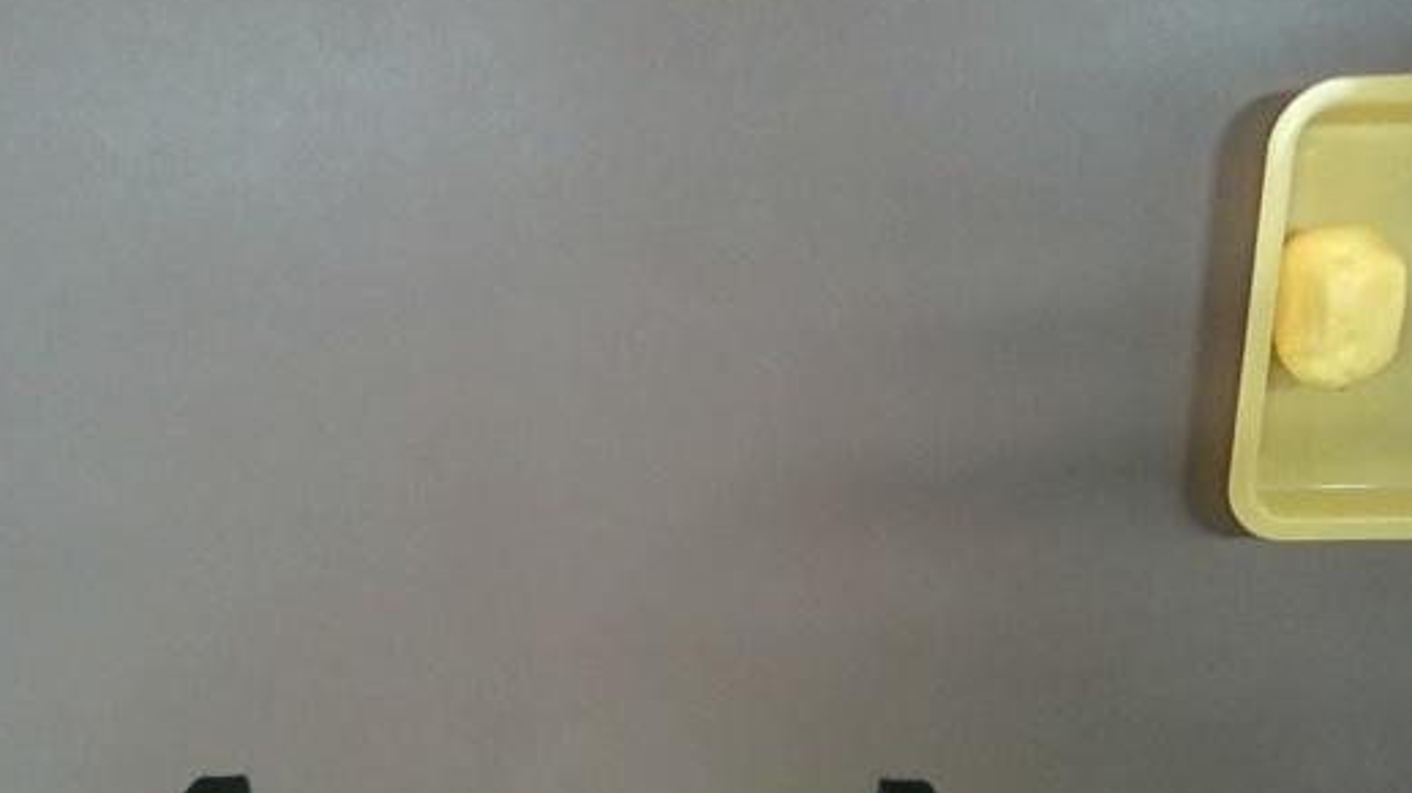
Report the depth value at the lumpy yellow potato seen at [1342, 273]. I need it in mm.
572 millimetres.
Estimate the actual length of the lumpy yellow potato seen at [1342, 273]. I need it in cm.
8.9 centimetres.
